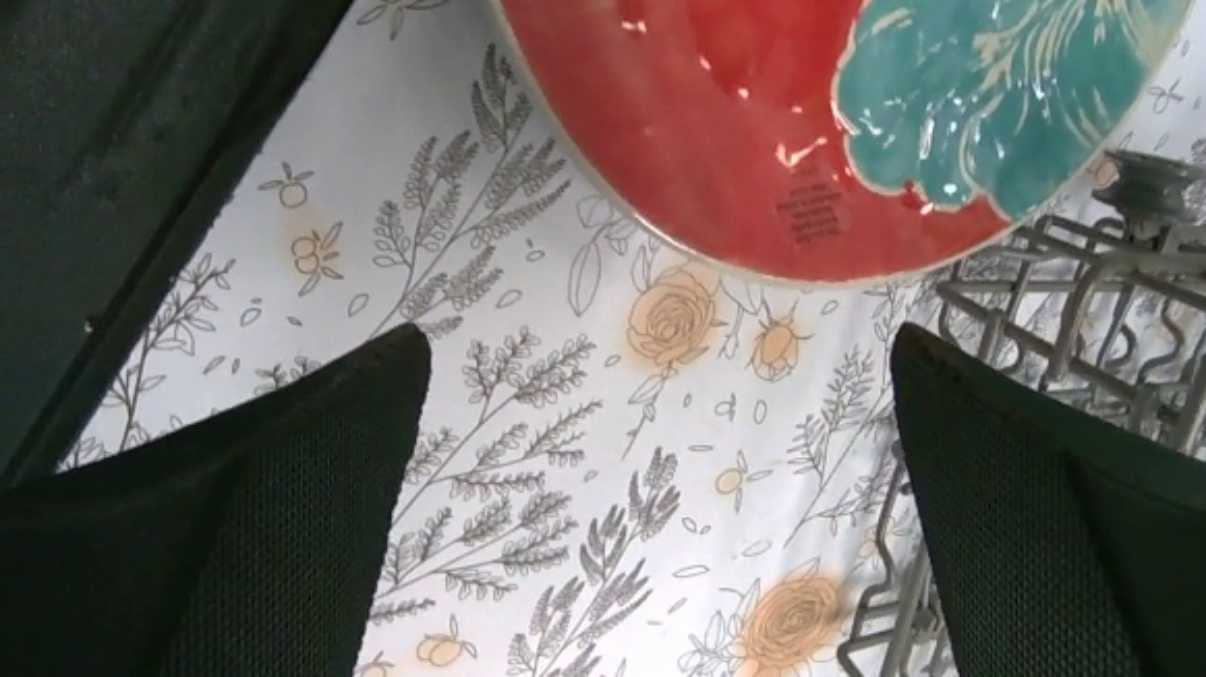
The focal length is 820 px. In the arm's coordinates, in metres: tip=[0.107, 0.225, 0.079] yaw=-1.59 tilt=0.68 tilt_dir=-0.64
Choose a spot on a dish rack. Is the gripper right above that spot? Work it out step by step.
Dish rack: pixel (1171, 324)
Where the gripper would land: (544, 229)
Gap right in the image ≈ 0.254 m
Gap up in the image ≈ -0.072 m
Image right, in the arm's axes = (cos(yaw), sin(yaw)) = (cos(-1.59), sin(-1.59)) = (-0.019, -1.000)
Image up, in the arm's axes = (-sin(yaw), cos(yaw)) = (1.000, -0.019)
Move = gap right * image right + gap up * image up = 0.254 * (-0.019, -1.000) + (-0.072) * (1.000, -0.019) = (-0.077, -0.253) m
Goal = tip + move = (0.107, 0.225) + (-0.077, -0.253) = (0.030, -0.028) m
Length of the move = sqrt((-0.077)^2 + (-0.253)^2) = 0.264 m
Lined up (within 0.02 m)? 0.264 >= 0.02, so no
